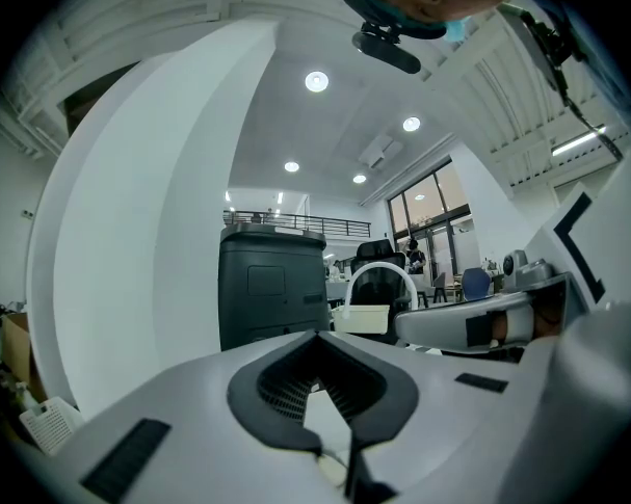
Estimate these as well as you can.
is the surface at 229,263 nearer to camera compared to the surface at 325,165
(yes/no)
yes
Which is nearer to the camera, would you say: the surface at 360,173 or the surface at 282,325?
the surface at 282,325
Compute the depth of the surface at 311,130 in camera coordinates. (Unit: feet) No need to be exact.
12 ft
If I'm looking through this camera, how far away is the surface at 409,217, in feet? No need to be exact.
18 ft
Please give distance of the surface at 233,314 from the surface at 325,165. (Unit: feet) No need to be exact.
18 ft
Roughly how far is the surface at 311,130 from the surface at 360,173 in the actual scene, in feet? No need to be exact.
8 ft
